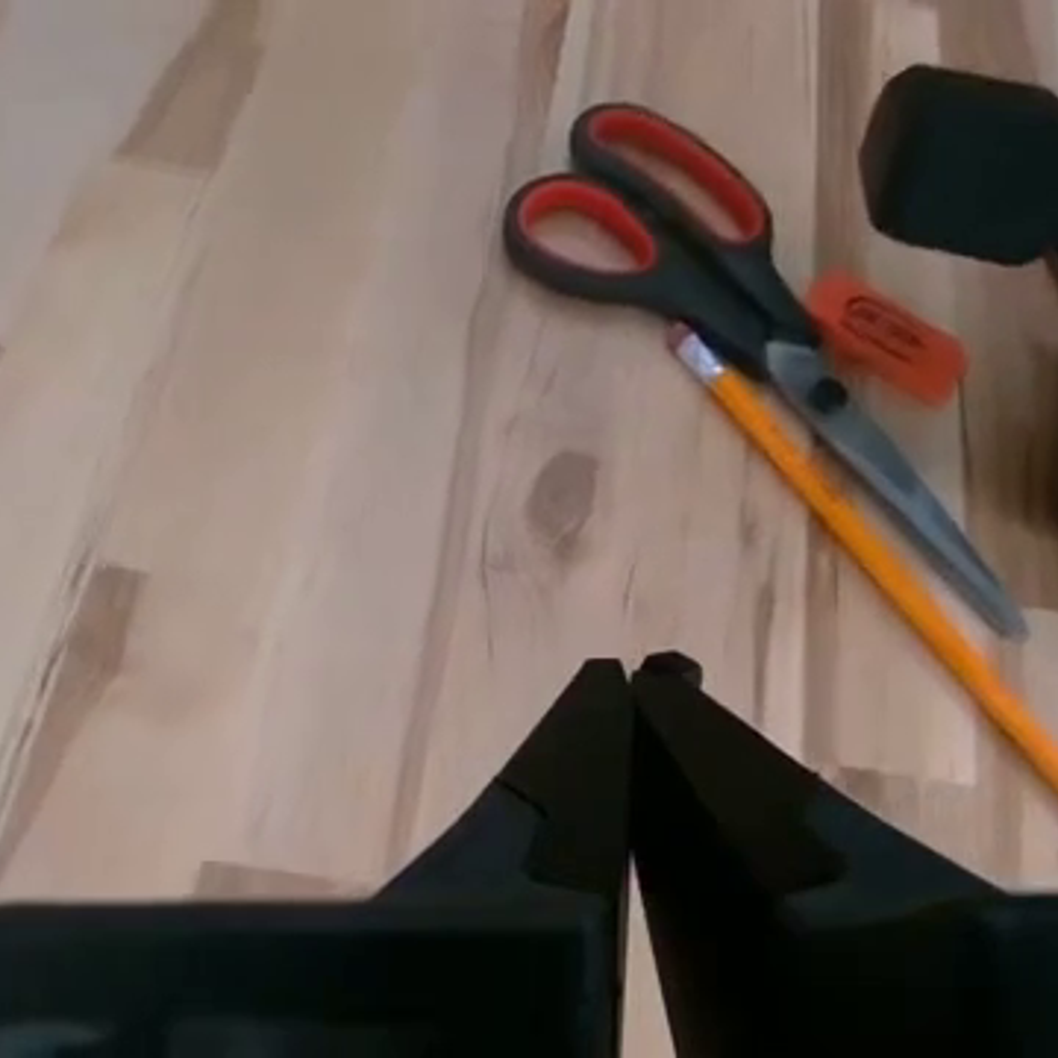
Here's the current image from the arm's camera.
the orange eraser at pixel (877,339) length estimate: 4.9 cm
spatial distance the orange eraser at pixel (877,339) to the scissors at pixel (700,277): 5.3 cm
